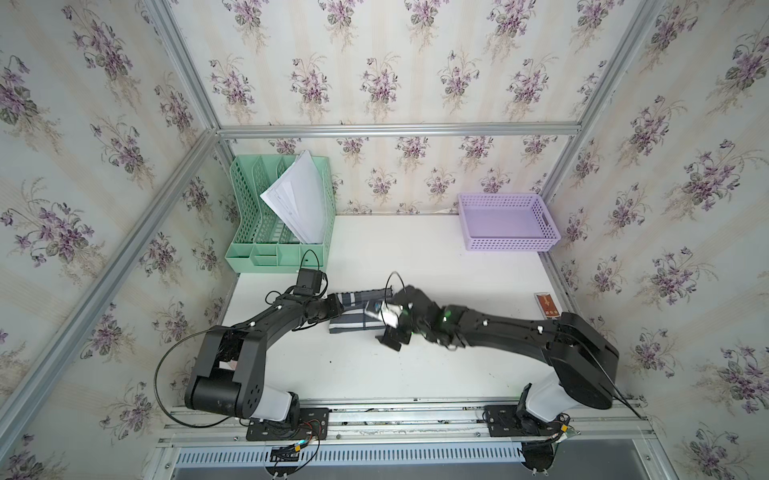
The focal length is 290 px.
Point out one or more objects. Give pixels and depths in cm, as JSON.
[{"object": "small circuit board", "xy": [288, 453], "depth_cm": 72.8}, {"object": "green mesh file organizer", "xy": [264, 241], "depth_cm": 110.1}, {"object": "white paper sheets", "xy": [296, 195], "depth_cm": 97.0}, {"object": "purple plastic basket", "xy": [490, 221], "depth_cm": 123.5}]
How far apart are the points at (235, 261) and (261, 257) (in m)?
0.084
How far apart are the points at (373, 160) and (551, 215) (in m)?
0.713
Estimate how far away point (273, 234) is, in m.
1.164
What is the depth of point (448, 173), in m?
1.141
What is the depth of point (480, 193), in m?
1.206
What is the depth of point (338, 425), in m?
0.759
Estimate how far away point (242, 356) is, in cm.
44.7
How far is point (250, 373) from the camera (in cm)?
43.9
